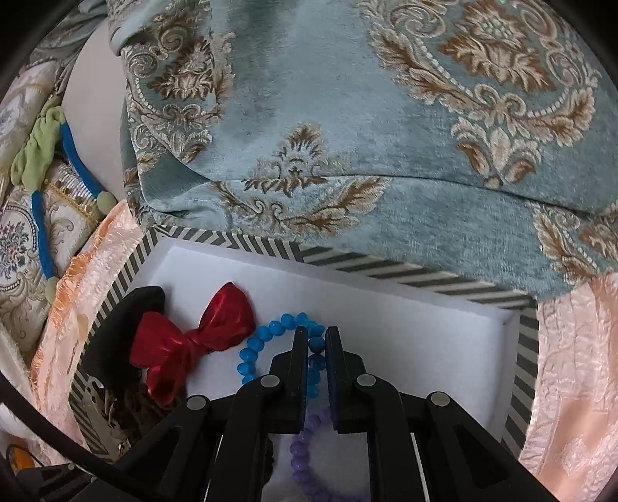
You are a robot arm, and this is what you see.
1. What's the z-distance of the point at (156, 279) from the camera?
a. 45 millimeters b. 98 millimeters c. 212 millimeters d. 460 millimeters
c
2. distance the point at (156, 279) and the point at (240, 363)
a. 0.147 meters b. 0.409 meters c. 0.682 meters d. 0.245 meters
a
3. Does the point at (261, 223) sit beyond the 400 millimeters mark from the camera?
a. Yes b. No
b
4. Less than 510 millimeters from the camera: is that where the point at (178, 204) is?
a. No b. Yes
b
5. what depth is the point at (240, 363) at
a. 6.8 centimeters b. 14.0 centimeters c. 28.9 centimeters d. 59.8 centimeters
b
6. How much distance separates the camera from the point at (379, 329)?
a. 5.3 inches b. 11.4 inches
a
